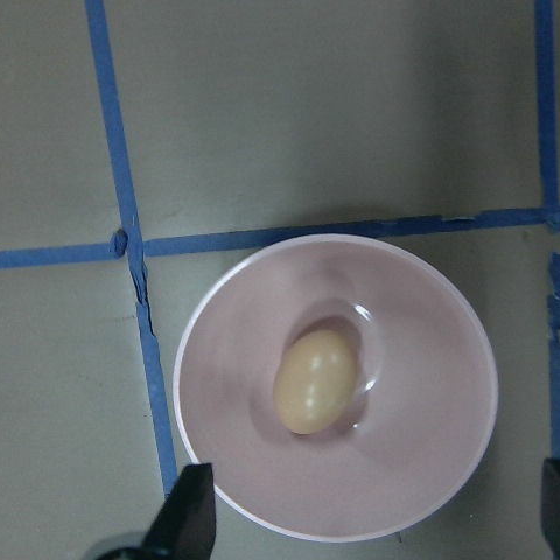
**I'm trying to aim at the egg — tell me the sideways and up/down shift. Use a full sentence.**
Aligning the claw with the egg in the gripper's own frame takes 0.019 meters left and 0.002 meters up.

**What is the depth value of the egg? Use a full sentence.**
The z-distance from the camera to the egg is 0.264 meters.

